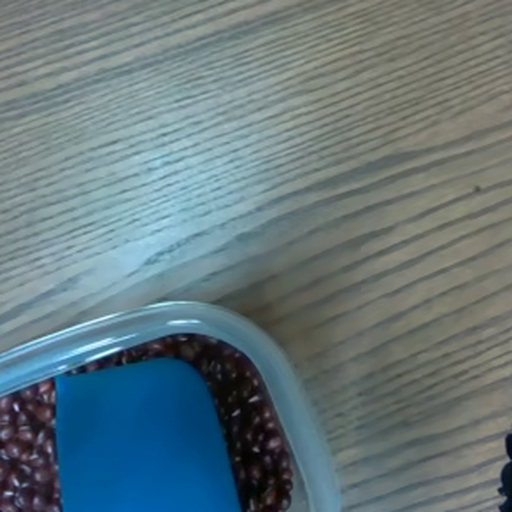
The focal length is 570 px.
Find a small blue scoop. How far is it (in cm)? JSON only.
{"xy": [146, 470], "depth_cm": 16.1}
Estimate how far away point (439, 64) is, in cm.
27.7
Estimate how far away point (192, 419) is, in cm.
17.7
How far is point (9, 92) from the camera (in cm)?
27.1
